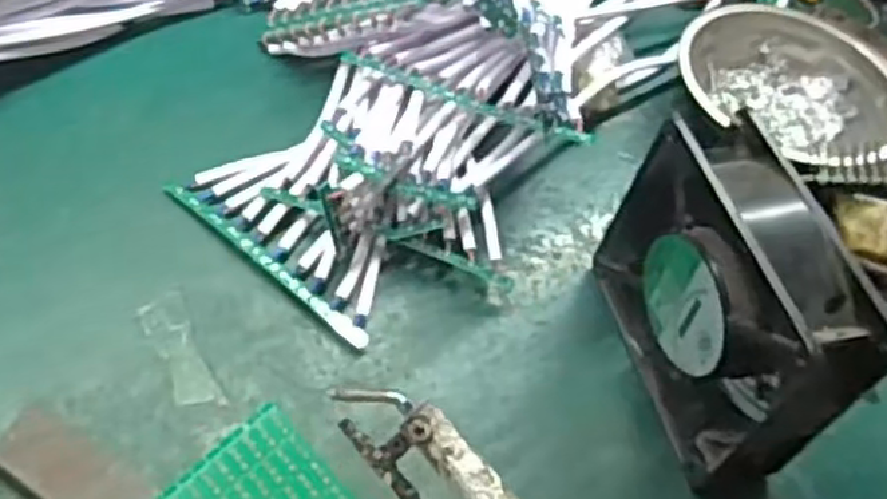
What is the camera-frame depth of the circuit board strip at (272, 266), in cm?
46.2
